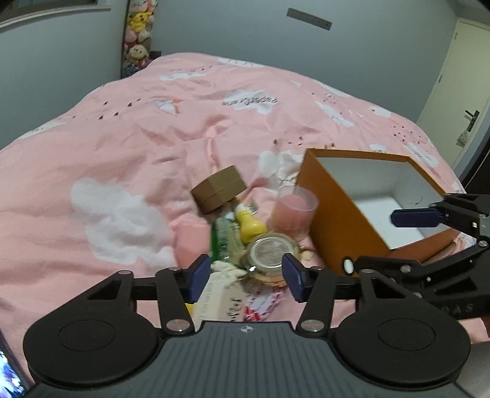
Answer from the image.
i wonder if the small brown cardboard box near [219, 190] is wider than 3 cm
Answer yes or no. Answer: Yes.
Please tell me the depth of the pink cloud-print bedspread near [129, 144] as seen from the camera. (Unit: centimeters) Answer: 30 cm from the camera.
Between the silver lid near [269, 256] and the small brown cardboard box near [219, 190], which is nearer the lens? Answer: The silver lid, it seems.
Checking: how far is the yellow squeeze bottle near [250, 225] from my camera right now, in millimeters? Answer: About 310 mm from the camera.
